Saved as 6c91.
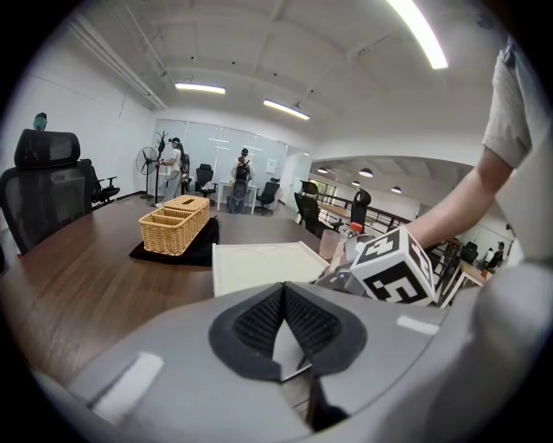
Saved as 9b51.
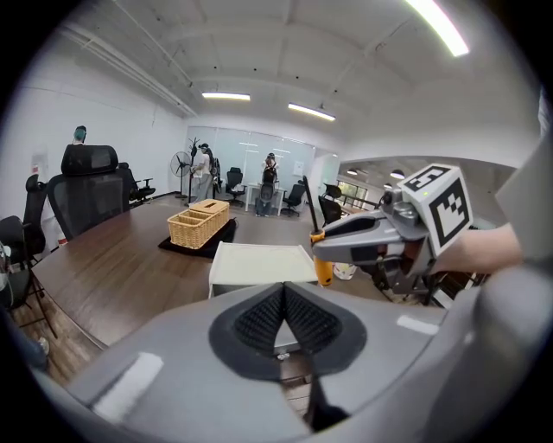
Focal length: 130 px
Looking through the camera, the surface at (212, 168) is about 114.2 inches away.
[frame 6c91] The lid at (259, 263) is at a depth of 10.1 inches.
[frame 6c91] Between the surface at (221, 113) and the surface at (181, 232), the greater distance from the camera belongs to the surface at (221, 113).
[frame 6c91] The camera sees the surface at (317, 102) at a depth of 115.7 inches.
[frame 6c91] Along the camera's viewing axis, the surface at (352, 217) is 46.2 inches out.
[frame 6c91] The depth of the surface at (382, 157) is 93.5 inches.
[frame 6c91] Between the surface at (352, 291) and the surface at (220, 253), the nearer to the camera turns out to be the surface at (352, 291).
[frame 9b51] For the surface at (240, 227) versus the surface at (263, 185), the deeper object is the surface at (263, 185).
